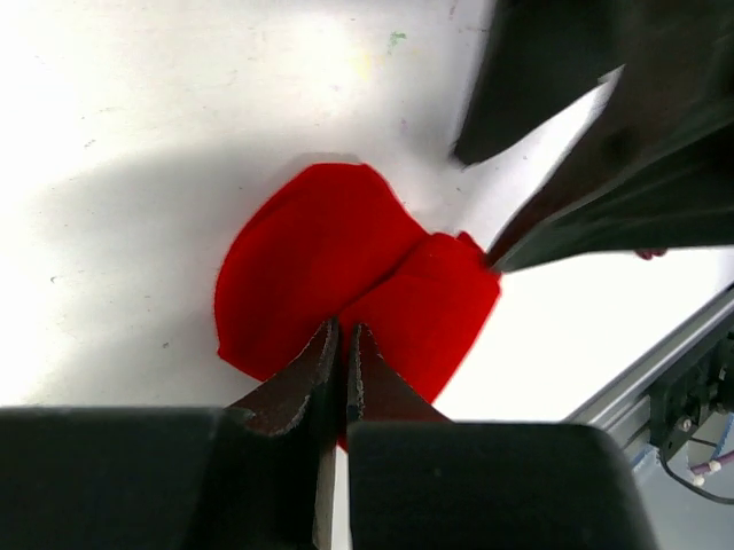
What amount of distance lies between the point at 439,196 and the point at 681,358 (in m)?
0.281

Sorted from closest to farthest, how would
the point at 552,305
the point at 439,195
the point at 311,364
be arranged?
the point at 311,364
the point at 439,195
the point at 552,305

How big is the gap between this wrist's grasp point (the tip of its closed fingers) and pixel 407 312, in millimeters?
21

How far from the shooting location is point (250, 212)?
0.469ft

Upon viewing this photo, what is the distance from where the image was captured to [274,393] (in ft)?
0.282

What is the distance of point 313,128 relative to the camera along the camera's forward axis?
0.150m

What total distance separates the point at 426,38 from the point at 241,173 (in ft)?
0.293

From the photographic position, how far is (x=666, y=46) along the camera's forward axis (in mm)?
73

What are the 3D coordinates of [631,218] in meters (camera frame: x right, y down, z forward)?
(0.074, -0.017, 0.123)

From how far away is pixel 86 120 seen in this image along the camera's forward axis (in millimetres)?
115

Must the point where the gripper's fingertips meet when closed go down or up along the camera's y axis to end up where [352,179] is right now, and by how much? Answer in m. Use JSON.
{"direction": "up", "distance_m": 0.051}

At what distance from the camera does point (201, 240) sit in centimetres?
13.6

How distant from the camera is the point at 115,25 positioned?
11.5cm

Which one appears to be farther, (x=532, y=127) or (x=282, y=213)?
(x=532, y=127)

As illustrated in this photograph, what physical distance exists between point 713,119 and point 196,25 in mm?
126

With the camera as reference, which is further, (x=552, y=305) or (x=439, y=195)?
(x=552, y=305)

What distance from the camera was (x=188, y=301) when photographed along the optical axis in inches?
5.39

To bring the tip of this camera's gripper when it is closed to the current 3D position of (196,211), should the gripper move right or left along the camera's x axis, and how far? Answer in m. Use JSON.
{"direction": "left", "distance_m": 0.044}

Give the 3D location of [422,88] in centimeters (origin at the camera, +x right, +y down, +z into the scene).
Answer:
(2.2, -7.3, 17.1)

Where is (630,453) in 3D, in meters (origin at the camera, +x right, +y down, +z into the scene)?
(0.191, 0.127, 0.321)

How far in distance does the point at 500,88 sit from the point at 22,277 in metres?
0.151

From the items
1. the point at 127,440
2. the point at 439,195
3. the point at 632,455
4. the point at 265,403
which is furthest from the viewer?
the point at 632,455

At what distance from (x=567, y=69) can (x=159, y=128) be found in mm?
128

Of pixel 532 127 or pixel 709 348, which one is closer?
pixel 532 127

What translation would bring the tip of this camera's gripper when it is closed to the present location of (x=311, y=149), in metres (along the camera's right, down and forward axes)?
(-0.012, -0.061, 0.001)

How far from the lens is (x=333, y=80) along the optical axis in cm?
15.1

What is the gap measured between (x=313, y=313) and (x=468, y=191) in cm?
9.0
